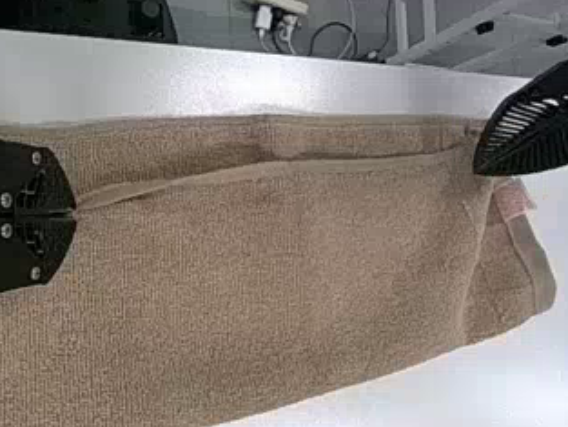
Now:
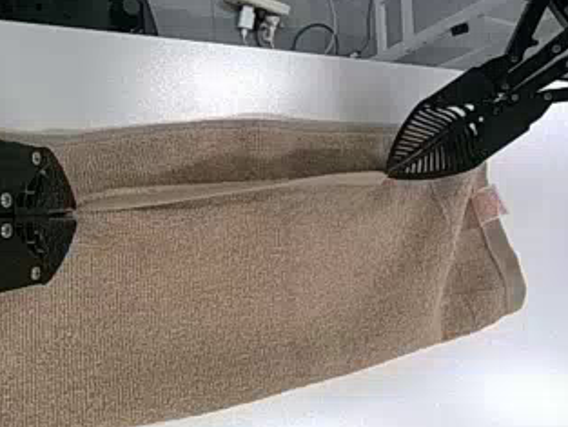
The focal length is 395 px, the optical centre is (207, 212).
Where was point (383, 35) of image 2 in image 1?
[404, 35]
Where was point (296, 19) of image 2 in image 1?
[314, 18]
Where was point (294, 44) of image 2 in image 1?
[312, 43]
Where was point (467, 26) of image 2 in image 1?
[492, 24]
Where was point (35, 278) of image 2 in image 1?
on the gripper
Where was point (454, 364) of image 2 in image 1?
[477, 371]
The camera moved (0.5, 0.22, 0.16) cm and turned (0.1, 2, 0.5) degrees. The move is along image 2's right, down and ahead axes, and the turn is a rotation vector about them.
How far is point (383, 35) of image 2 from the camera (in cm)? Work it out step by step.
In image 1: (404, 35)
Lens distortion: small
With the camera's turn undone = (404, 35) rotated by (-0.1, -2, -0.5) degrees = (385, 37)
Parallax in x = 385 − 383 = 2 px, too small to triangulate
Depth ≈ 119.3 cm
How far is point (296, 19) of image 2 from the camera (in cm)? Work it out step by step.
In image 1: (314, 18)
Lens distortion: small
With the camera's turn undone = (314, 18) rotated by (-0.1, -2, -0.5) degrees = (298, 20)
Parallax in x = 298 − 296 = 2 px, too small to triangulate
Depth ≈ 126.1 cm
